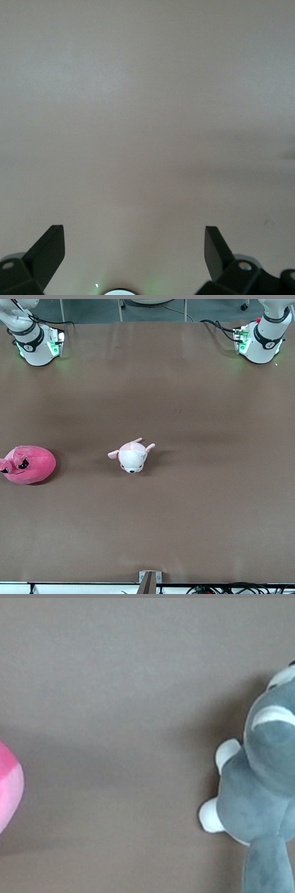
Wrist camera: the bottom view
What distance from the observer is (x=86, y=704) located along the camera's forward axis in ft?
2.02

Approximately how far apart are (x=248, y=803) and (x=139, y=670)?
193 millimetres

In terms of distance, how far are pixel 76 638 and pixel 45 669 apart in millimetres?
50

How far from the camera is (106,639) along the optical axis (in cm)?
61.7

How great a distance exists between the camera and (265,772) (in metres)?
0.55

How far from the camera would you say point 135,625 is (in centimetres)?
62.3

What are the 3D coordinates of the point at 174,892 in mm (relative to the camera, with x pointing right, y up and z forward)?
(33, -182, 657)

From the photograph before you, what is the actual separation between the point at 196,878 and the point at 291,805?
15.7 cm

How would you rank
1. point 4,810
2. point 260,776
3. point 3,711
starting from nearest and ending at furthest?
point 4,810, point 260,776, point 3,711

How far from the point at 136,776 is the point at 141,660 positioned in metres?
0.14

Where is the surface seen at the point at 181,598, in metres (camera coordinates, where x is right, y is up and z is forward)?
(0.035, 0.166, 0.633)

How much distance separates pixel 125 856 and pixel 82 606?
298mm

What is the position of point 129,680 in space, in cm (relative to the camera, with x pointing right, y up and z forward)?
(-2.2, 7.5, 62.6)

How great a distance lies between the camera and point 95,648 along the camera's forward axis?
2.017ft

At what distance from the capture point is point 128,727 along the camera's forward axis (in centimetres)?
63.0

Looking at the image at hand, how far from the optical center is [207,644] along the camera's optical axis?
0.64m

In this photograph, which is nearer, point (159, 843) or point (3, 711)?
point (3, 711)

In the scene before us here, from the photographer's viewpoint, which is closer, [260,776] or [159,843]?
[260,776]

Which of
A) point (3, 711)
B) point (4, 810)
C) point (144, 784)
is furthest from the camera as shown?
point (144, 784)

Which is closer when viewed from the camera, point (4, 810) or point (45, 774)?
point (4, 810)

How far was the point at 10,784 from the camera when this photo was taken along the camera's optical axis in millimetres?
509

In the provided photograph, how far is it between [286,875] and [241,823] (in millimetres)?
71

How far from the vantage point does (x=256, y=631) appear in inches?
25.76
